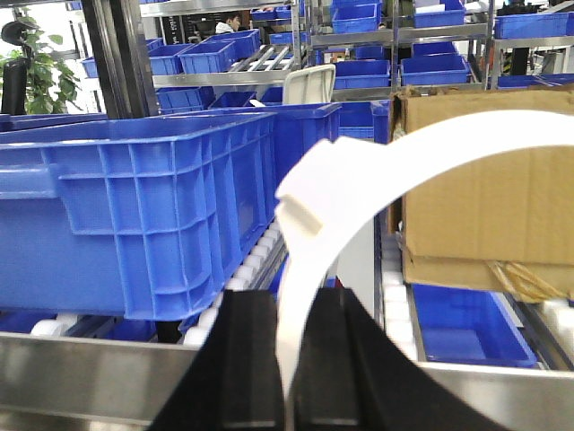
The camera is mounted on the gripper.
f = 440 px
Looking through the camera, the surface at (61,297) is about 41.7 cm away.
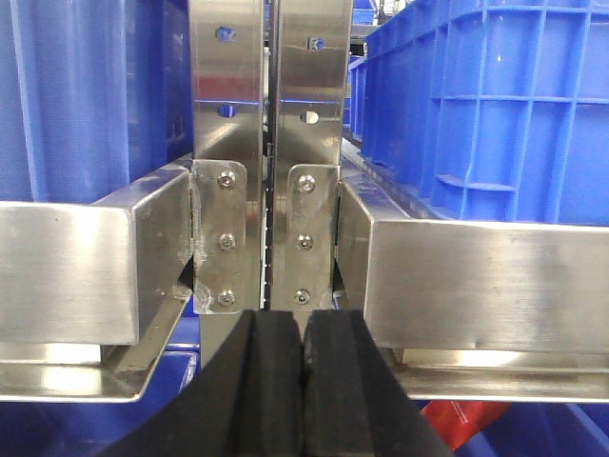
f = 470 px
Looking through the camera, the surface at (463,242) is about 24.1 cm away.
